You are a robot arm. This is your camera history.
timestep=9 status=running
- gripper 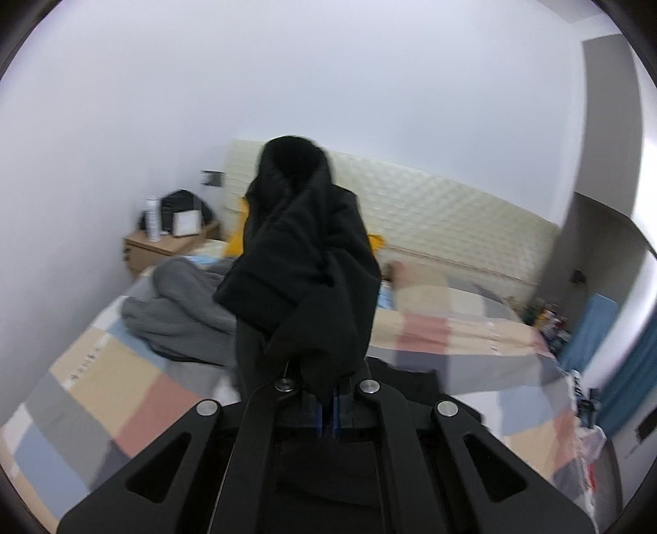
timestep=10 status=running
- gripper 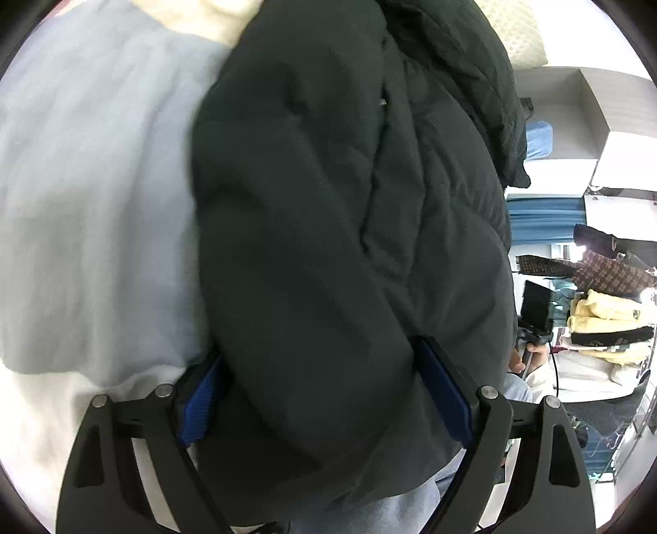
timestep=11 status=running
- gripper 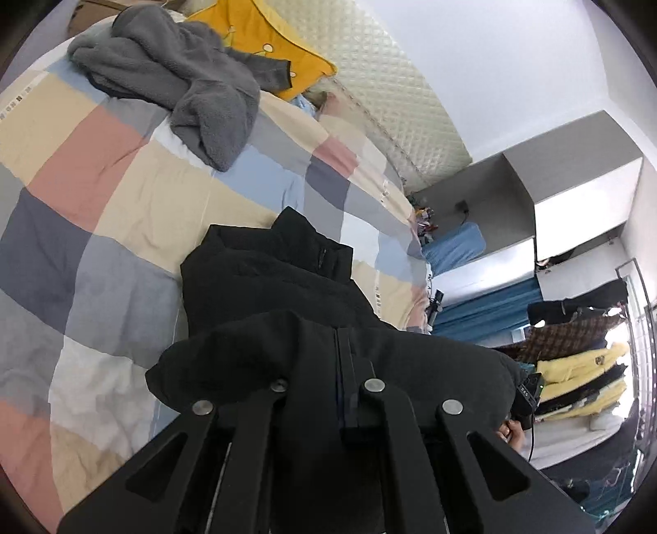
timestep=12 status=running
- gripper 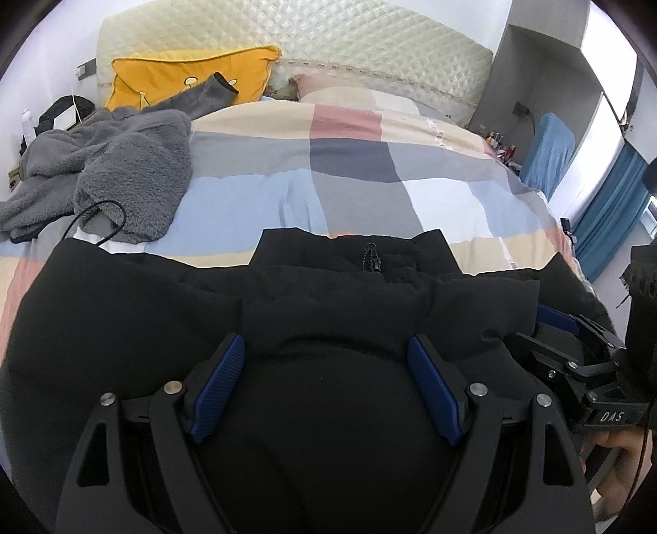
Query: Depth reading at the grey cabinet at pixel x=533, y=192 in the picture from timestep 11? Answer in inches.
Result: The distance from the camera to the grey cabinet at pixel x=533, y=192 in the picture from timestep 11 is 38.3 in.
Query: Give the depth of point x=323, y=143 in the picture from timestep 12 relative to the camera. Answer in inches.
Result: The range from the camera to point x=323, y=143 in the picture from timestep 12 is 19.1 in.
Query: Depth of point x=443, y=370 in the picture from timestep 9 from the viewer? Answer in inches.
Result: The picture puts point x=443, y=370 in the picture from timestep 9 at a depth of 25.7 in.
